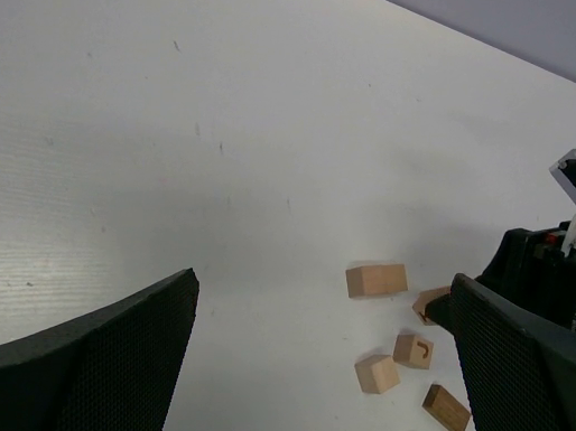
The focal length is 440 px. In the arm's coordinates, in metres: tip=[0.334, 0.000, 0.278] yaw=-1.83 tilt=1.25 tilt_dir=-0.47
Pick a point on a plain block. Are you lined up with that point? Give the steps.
Plain block: pixel (378, 374)
Where the gripper would land if lowered straight down: (166, 326)
Offset right in the image ≈ 0.201 m
Offset up in the image ≈ -0.038 m
Image right, in the arm's axes = (cos(yaw), sin(yaw)) = (cos(-1.83), sin(-1.83)) = (-0.256, -0.967)
Image up, in the arm's axes = (-sin(yaw), cos(yaw)) = (0.967, -0.256)
Move = offset right * image right + offset up * image up = 0.201 * (-0.256, -0.967) + (-0.038) * (0.967, -0.256) = (-0.088, -0.185) m
New position = tip + move = (0.334, 0.000) + (-0.088, -0.185) = (0.246, -0.185) m
Length of the move = sqrt((-0.088)^2 + (-0.185)^2) = 0.205 m
Lined up (within 0.02 m)? 0.205 >= 0.02, so no
